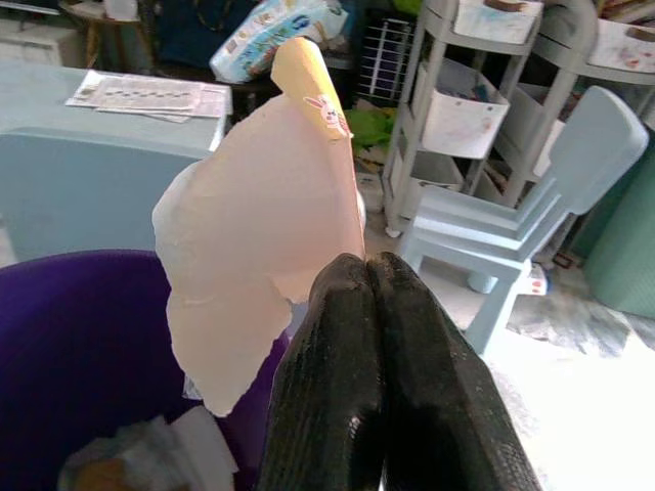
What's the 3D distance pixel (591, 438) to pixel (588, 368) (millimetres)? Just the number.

220

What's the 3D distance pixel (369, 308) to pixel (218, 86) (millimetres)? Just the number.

1108

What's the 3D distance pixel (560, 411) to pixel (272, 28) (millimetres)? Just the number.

1277

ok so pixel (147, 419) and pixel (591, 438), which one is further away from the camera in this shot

pixel (591, 438)

